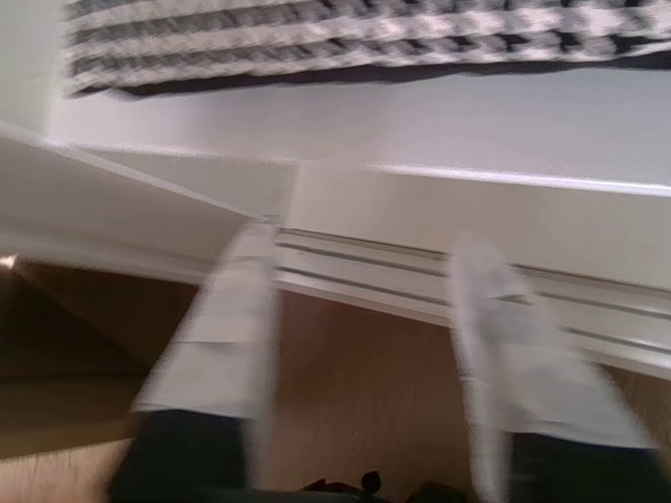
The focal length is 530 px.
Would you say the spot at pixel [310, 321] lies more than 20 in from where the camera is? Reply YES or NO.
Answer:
YES.
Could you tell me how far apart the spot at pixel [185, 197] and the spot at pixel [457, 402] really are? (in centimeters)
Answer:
50.7 cm.
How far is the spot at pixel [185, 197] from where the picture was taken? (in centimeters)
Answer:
73.1 cm.
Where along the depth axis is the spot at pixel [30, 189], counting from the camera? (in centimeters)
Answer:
54.8 cm.
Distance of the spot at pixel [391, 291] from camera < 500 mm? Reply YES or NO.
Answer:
NO.
